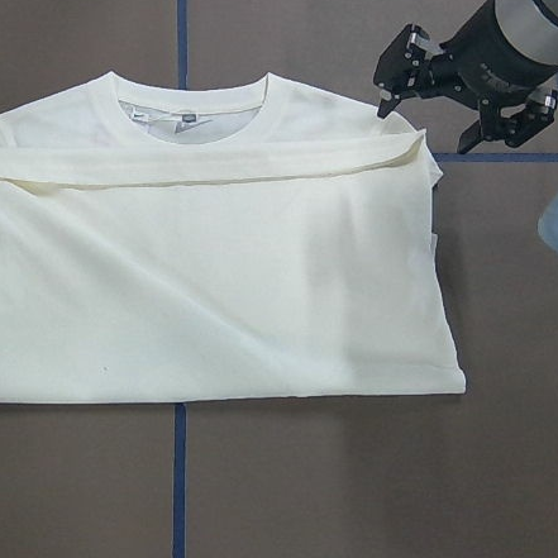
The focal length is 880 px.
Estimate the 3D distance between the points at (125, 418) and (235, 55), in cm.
40.2
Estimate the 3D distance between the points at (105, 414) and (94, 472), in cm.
5.2
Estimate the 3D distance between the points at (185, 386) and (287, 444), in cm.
10.6
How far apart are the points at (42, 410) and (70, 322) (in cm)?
8.4
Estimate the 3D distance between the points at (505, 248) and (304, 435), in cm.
27.4
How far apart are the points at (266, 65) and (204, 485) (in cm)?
43.9
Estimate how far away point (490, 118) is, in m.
0.752
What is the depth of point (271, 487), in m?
0.786
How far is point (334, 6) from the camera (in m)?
0.971
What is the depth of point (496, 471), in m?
0.791
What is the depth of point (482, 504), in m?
0.785
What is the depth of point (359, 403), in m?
0.812
